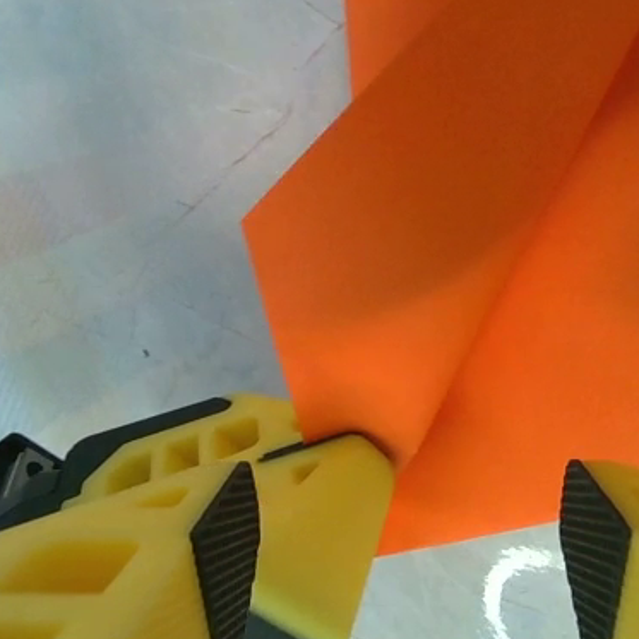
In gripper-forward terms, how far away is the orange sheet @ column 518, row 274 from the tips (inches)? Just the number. 2
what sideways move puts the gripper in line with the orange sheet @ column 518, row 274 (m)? 0.02 right
